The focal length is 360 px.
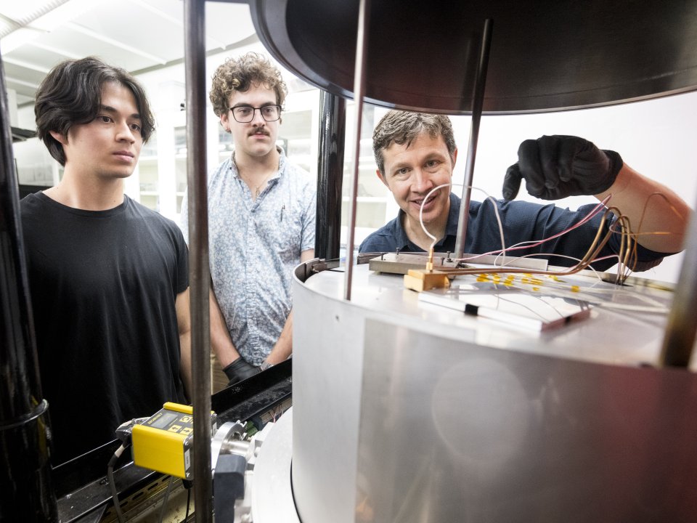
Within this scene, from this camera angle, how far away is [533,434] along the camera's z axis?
0.20 metres

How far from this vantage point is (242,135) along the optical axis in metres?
1.38

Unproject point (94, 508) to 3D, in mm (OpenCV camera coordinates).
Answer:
(-331, 323, 478)

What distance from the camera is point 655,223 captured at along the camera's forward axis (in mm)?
804

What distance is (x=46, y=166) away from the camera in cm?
449

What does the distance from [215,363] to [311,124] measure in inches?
73.8

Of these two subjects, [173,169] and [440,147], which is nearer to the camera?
[440,147]

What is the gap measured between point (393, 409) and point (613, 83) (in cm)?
58

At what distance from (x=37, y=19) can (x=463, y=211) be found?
123 inches

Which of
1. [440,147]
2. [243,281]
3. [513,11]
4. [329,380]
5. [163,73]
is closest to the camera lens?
[329,380]

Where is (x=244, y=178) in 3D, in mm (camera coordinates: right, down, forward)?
(-416, -334, 1452)

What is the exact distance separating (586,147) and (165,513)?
89cm

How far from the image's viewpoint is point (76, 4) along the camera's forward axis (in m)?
2.17

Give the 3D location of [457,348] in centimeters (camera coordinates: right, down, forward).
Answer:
(6, 5, 21)

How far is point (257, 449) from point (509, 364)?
34 cm

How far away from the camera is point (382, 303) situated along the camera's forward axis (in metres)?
0.30

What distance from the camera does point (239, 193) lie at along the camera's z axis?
141 centimetres

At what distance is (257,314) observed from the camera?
1.34 meters

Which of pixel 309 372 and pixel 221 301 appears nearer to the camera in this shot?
pixel 309 372

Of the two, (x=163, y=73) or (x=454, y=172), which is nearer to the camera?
(x=454, y=172)

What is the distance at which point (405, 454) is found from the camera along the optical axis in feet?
0.79

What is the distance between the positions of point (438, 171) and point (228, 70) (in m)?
0.87

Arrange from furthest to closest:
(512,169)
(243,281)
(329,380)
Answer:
(243,281), (512,169), (329,380)
